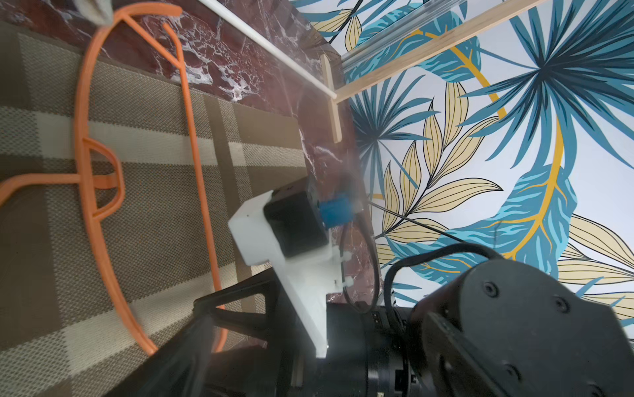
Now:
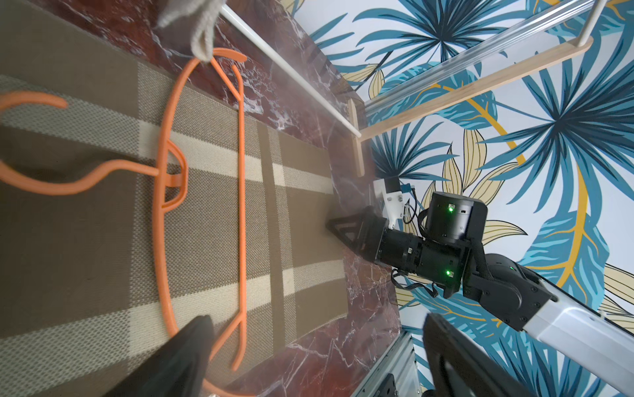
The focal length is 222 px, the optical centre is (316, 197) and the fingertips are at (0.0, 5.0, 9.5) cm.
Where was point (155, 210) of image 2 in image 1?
[86, 220]
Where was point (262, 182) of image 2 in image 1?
[217, 165]
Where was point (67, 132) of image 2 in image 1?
out of view
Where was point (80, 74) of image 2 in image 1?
out of view
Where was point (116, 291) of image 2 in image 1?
[42, 314]
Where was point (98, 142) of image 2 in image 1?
out of view
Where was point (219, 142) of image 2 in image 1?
[154, 126]
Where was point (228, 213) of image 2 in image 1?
[177, 206]
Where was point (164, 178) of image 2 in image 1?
[89, 182]
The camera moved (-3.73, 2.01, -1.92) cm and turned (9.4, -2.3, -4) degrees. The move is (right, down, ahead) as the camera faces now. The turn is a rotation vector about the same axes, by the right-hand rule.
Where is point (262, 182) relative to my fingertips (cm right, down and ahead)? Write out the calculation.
In image 1: (217, 165)
Lens distortion: small
Corrected for the turn = (217, 165) rotated by (-9.4, 2.3, 4) degrees = (230, 196)
Shift in x = 230 − 262 = -32 px
Pixels from centre = 230 − 316 = -86 px
Depth = (focal length × move right − pixels from centre × move ahead) ÷ shift = (222 × (-3.73) − (-86) × (-1.92)) ÷ (-32) = (-828.06 − 165.12) ÷ (-32) = -993.18 ÷ (-32) = 31.0 cm
Right of the camera = (x − centre x) × depth ÷ focal length = (262 − 316) × 31.0 ÷ 222 = -7.5 cm
Down from the camera = (y − centre y) × depth ÷ focal length = (182 − 197) × 31.0 ÷ 222 = -2.1 cm
From the fingertips = (right, down, depth) − fingertips = (-7.5, -2.1, 31.0) − (0.0, 5.0, 9.5) = (-7.5, -7.1, 21.5) cm
Between the fingers? no
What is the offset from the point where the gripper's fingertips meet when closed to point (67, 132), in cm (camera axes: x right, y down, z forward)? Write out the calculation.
In image 1: out of view, so can't triangulate
Estimated depth ≈ 15.8 cm
Right of the camera ≈ -17.8 cm
Down from the camera ≈ -4.3 cm
From the fingertips = (right, down, depth) − fingertips = (-17.8, -4.3, 15.8) − (0.0, 5.0, 9.5) = (-17.8, -9.3, 6.3) cm
Between the fingers? no
